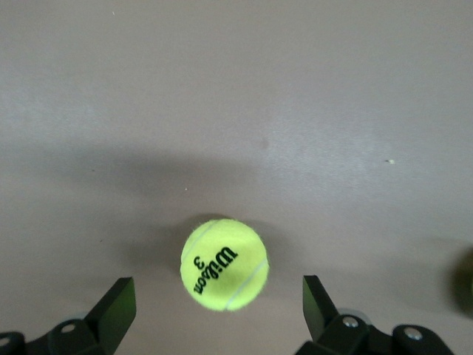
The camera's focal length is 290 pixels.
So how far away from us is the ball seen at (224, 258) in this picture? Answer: 191 mm
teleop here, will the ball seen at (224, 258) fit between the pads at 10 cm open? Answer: yes
